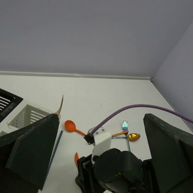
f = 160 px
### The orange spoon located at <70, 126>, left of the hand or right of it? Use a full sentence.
Measured against the claw, the orange spoon located at <70, 126> lies left.

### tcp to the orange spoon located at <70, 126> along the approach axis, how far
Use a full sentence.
Depth-wise, along the approach, the orange spoon located at <70, 126> lies in front of the fingers by 190 mm.

